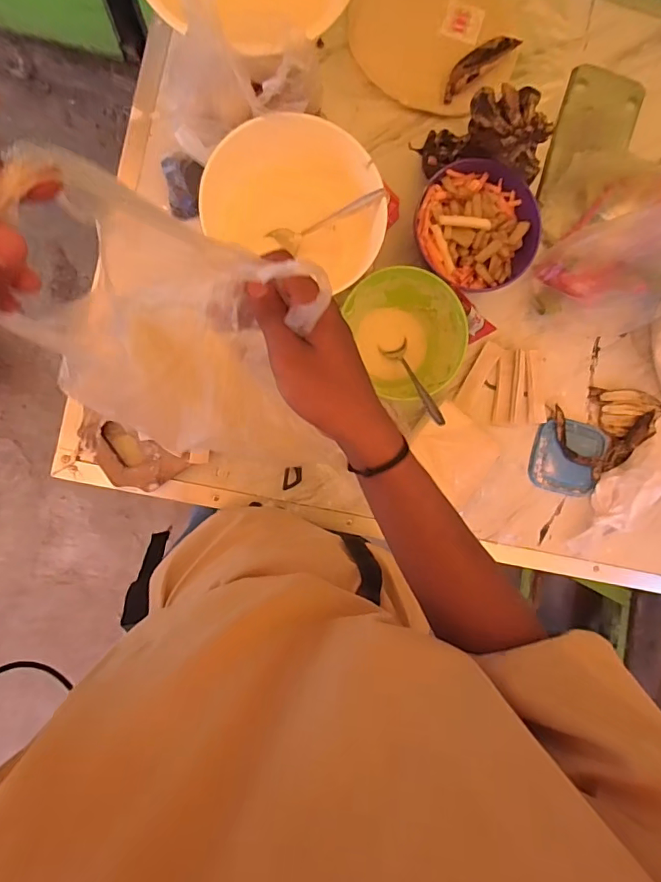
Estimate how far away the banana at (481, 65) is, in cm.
61.7
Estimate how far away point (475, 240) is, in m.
0.569
